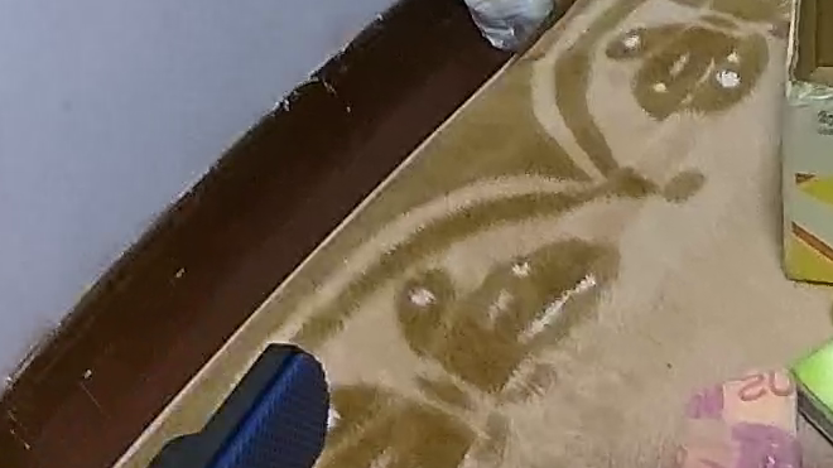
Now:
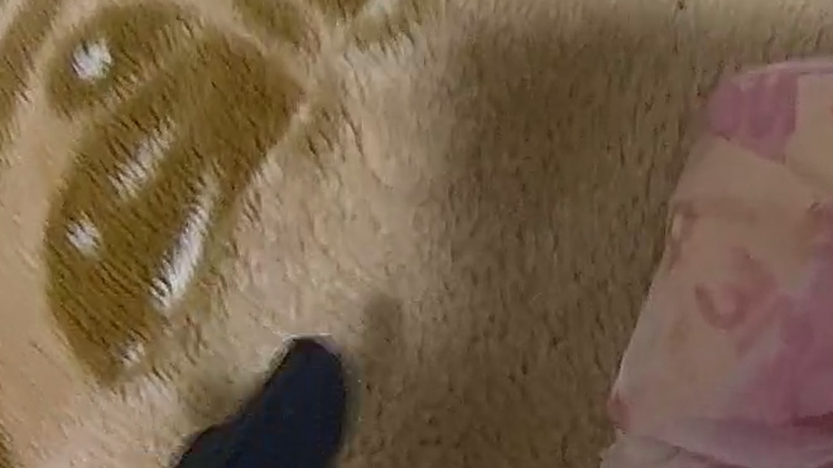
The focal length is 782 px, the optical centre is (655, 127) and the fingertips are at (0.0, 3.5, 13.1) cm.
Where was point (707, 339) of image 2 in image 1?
out of view
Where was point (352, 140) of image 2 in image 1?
[515, 444]
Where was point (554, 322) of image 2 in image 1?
out of view
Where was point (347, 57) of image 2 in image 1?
[505, 407]
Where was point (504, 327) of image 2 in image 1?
out of view
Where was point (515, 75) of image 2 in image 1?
[592, 406]
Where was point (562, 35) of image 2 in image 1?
[612, 385]
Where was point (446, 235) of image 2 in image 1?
out of view
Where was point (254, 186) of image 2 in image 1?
out of view
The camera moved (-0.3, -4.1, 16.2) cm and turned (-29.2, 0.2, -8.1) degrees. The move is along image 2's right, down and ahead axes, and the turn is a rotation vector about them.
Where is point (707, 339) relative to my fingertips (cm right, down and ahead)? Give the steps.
In image 1: out of view, so can't triangulate
Depth by eye ≈ 11.5 cm
Right of the camera = (x - centre x) × depth / focal length = (707 - 655) × 11.5 / 782 = 0.8 cm
Down from the camera = (y - centre y) × depth / focal length = (339 - 127) × 11.5 / 782 = 3.1 cm
From the fingertips = (right, down, depth) - fingertips = (0.8, 3.1, 11.5) - (0.0, 3.5, 13.1) = (0.8, -0.4, -1.6) cm
Between the fingers? yes
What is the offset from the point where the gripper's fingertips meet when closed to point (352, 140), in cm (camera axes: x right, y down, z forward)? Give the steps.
In image 1: (515, 444)
Lens distortion: significant, but it mostly cancels in the depth
With the camera's turn undone = (515, 444) rotated by (29.2, -0.2, 8.1) degrees = (508, 9)
Disparity in x = 508 - 352 = 156 px
Pixels from centre = 508 - 655 = -147 px
Depth = (focal length × move right - pixels from centre × move ahead) / disparity = (782 × (-0.3) - (-147) × 16.2) / 156 = (-234.6 - (-2381.4)) / 156 = 2146.8 / 156 = 13.8 cm
Right of the camera ≈ -5.6 cm
Down from the camera ≈ 0.3 cm
From the fingertips = (right, down, depth) - fingertips = (-5.6, 0.3, 13.8) - (0.0, 3.5, 13.1) = (-5.6, -3.2, 0.7) cm
Between the fingers? no
